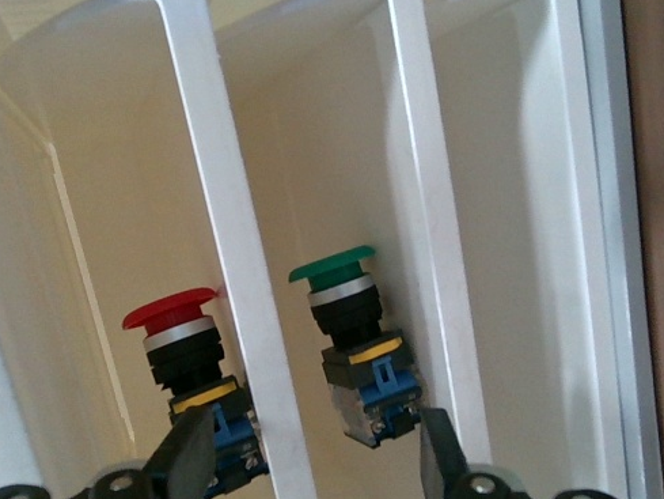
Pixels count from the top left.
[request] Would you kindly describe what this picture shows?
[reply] The picture shows two push-button switches, one with a red cap and one with a green cap, in neighbouring compartments of a white divided container, with parts of a dark gripper in the foreground.
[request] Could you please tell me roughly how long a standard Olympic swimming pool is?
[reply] About 50 metres.
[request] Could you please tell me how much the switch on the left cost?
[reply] Sorry, the photo can't show its price.
[request] Which is nearer to the camera, would you say: the button at pixel 189,354 or the point at pixel 250,327? Answer in a sentence.
[reply] The point at pixel 250,327 is nearer the lens.
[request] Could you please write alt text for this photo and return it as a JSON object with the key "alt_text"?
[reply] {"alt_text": "Red and green push-button switches in separate compartments of a white divided container, with dark gripper parts at the bottom edge."}
